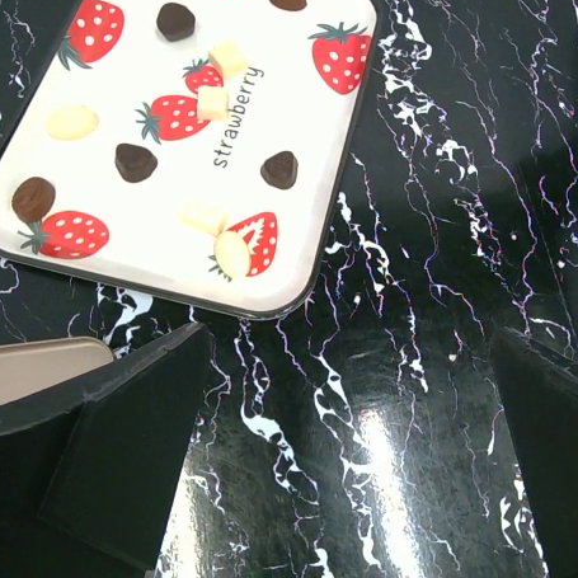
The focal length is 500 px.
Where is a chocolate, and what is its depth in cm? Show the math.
Location: (32, 200)
Endpoints: (17, 215), (50, 183)
Apparent size = sqrt((50 - 17)^2 + (215 - 183)^2) = 46 px
Real size: about 3.4 cm
Distance from the camera = focal length * real size / apparent size = 500 * 3.4 / 46 = 37.0 cm
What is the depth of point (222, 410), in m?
0.363
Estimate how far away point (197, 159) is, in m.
0.416
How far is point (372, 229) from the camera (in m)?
0.425
